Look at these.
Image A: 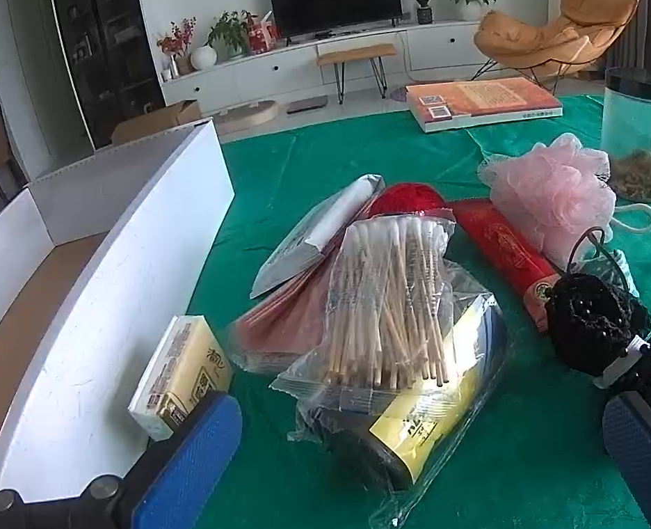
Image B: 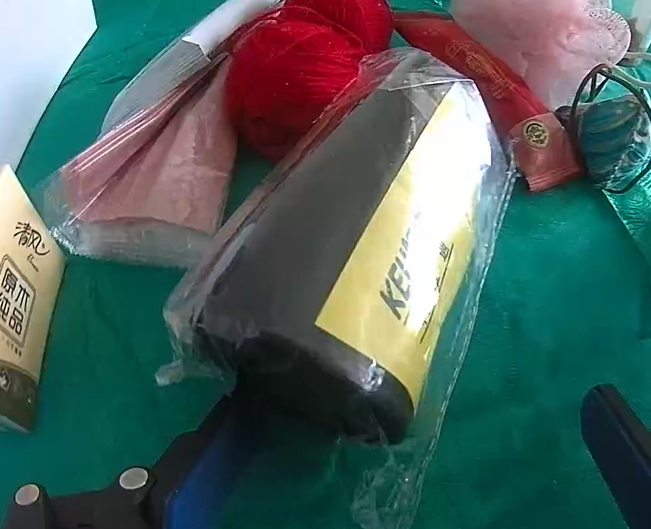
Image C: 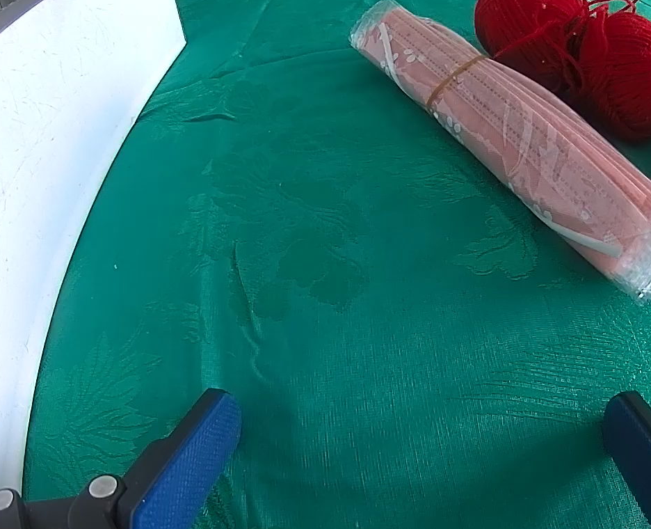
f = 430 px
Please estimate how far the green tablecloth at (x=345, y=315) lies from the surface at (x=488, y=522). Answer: 7.1 centimetres
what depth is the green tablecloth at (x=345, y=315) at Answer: 12.8 centimetres
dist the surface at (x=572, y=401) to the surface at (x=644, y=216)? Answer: 5.8 centimetres
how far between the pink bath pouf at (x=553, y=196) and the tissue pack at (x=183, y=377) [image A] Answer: 25.4 centimetres
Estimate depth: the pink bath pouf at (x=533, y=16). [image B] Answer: 16.4 centimetres
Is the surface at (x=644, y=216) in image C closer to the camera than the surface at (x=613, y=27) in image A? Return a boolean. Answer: true
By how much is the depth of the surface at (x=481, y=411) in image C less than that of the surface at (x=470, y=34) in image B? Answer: 9.5 centimetres
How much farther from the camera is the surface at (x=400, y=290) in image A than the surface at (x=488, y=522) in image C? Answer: 11.8 centimetres
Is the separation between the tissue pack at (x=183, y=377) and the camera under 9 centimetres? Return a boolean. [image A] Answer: false
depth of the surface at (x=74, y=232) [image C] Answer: 17.4 centimetres
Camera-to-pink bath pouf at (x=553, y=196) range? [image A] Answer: 25.3 centimetres
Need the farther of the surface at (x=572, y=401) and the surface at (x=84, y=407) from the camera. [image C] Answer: the surface at (x=84, y=407)
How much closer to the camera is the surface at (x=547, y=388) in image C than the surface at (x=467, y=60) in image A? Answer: 241.4 centimetres
